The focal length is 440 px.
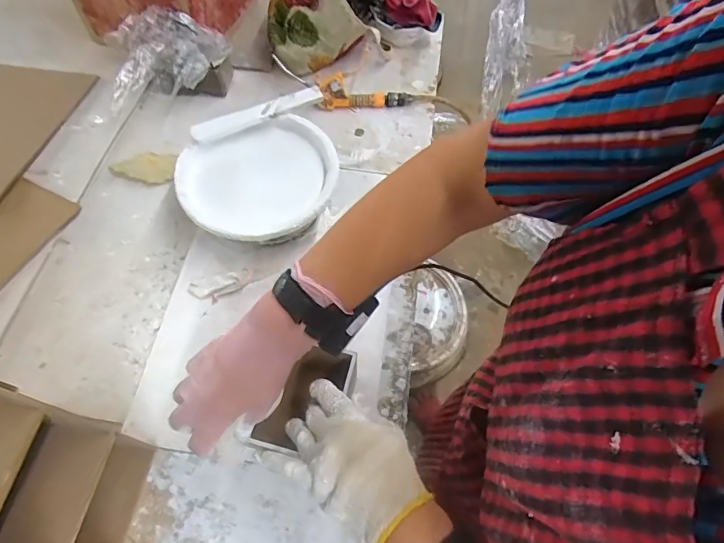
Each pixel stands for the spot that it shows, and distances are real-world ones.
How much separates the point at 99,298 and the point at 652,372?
653 mm

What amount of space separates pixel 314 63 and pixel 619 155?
2.357 ft

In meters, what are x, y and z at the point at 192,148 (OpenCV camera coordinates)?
(-0.239, -0.173, 0.616)

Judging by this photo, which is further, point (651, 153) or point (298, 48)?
point (298, 48)

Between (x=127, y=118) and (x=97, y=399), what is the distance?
47.8 cm

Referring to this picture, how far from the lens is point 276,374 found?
1.242ft

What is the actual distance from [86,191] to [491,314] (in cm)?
111.1

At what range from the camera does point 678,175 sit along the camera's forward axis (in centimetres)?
19.8

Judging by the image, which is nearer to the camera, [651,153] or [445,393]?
[651,153]

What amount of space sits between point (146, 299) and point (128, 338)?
0.195 ft

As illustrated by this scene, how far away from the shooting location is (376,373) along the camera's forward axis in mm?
557

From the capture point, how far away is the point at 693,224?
0.630 ft

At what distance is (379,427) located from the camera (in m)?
0.388

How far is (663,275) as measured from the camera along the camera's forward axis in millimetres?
197

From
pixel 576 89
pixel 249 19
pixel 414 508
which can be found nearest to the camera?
pixel 576 89

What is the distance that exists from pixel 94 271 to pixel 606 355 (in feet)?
2.179

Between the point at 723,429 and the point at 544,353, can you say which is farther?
the point at 544,353

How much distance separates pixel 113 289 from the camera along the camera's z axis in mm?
622

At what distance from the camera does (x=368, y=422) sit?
1.276 feet

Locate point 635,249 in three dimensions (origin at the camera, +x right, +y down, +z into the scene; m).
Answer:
(0.137, -0.011, 0.219)

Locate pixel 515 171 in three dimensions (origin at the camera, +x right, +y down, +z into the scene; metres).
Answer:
(0.094, -0.062, 0.268)

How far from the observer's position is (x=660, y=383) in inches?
7.76

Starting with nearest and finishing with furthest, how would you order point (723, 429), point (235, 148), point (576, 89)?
point (723, 429)
point (576, 89)
point (235, 148)
